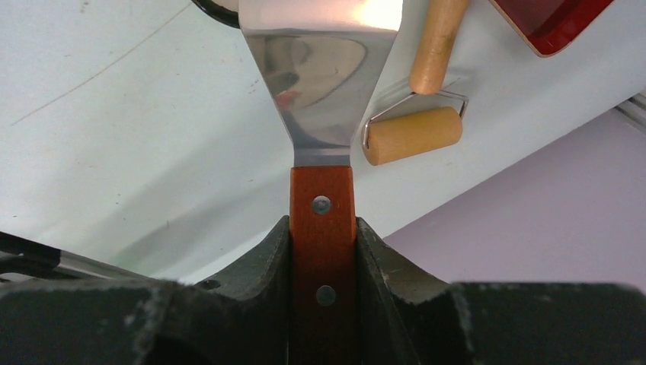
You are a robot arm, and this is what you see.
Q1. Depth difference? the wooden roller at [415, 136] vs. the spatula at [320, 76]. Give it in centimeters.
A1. 20.5 cm

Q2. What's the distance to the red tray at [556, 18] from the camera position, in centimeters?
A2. 29.9 cm

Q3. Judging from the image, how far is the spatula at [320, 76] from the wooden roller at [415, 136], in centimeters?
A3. 22.2 cm

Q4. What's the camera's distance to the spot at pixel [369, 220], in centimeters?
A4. 47.0 cm

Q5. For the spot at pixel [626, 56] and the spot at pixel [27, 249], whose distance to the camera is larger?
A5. the spot at pixel [626, 56]

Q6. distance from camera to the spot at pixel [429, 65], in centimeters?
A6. 26.5 cm

